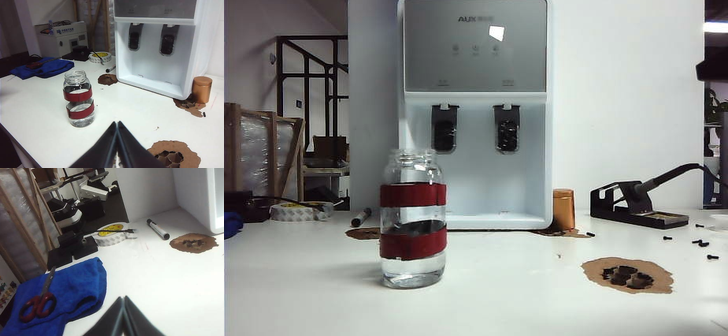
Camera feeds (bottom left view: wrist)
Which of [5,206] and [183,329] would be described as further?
[5,206]

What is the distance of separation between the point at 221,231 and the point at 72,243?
0.416 meters

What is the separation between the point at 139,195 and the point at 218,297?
47.1 cm

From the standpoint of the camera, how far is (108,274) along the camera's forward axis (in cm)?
44.4

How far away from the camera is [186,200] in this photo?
55.2cm

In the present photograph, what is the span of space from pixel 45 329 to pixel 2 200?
5.297 ft

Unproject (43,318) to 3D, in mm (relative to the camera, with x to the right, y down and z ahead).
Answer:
(-129, 126, 361)

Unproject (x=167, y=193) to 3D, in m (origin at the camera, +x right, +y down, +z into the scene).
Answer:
(0.193, -0.203, 0.649)

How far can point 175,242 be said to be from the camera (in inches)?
18.27

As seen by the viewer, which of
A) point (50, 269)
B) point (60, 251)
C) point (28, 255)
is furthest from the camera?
point (28, 255)

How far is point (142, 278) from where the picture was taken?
1.269 ft

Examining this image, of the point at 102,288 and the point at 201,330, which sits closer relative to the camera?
the point at 201,330

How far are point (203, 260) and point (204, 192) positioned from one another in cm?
15.4

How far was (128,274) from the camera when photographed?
0.417 metres

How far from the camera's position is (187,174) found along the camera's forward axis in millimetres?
483

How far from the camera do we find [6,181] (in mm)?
1605

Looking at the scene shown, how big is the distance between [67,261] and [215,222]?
41.2cm

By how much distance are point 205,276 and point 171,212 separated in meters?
0.356

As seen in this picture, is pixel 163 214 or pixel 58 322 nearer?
pixel 58 322

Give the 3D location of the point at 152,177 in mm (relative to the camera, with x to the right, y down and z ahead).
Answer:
(137, -248, 627)

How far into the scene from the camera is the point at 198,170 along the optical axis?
416 mm

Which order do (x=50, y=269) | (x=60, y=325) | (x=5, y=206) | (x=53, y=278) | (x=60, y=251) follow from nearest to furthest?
1. (x=60, y=325)
2. (x=53, y=278)
3. (x=50, y=269)
4. (x=60, y=251)
5. (x=5, y=206)

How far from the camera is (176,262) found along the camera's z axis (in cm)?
39.3
